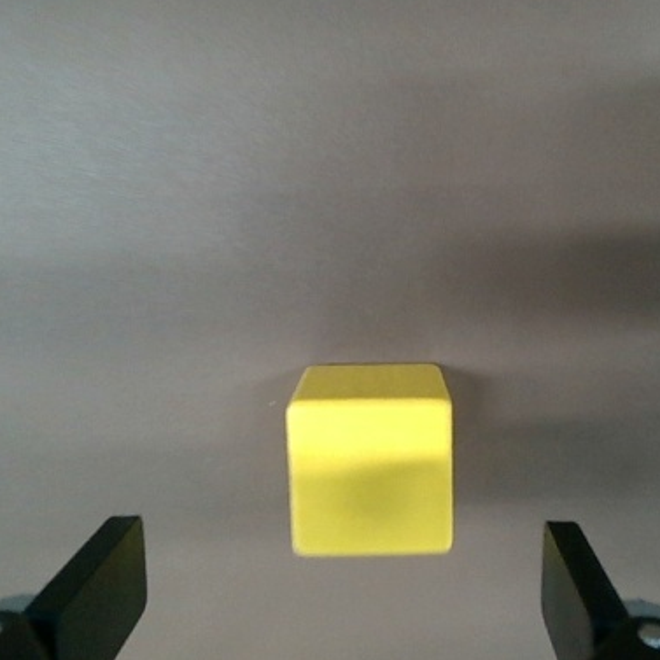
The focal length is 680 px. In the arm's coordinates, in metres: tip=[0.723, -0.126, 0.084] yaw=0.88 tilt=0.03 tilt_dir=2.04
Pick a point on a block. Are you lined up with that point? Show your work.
Block: at (368, 459)
Spot straight below the gripper: (356, 478)
Gap right in the image ≈ 0.004 m
Gap up in the image ≈ 0.006 m
Image right, in the arm's axes = (cos(yaw), sin(yaw)) = (cos(0.88), sin(0.88)) = (0.637, 0.771)
Image up, in the arm's axes = (-sin(yaw), cos(yaw)) = (-0.771, 0.637)
Move = gap right × image right + gap up × image up = 0.004 × (0.637, 0.771) + 0.006 × (-0.771, 0.637) = (-0.002, 0.007) m
Goal = tip + move = (0.723, -0.126) + (-0.002, 0.007) = (0.721, -0.119) m
Length of the move = √((-0.002)² + 0.007²) = 0.007 m
Lined up (within 0.02 m)? 0.007 < 0.02, so yes
